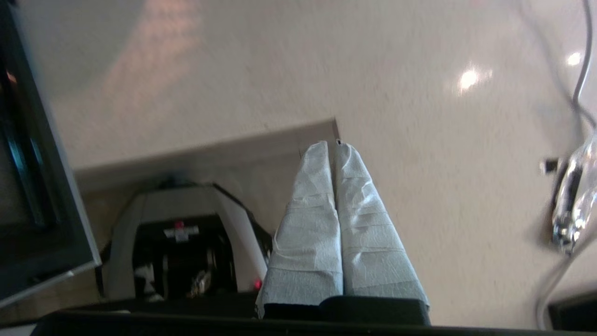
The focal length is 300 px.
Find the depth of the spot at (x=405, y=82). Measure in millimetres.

448 mm

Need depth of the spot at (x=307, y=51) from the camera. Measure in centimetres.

43.4 cm

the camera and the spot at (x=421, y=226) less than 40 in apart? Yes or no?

Yes

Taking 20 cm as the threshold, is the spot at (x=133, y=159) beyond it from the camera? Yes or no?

Yes

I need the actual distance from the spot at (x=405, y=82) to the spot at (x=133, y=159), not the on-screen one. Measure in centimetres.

40.5 cm

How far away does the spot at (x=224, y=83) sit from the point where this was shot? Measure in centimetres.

42.0 cm

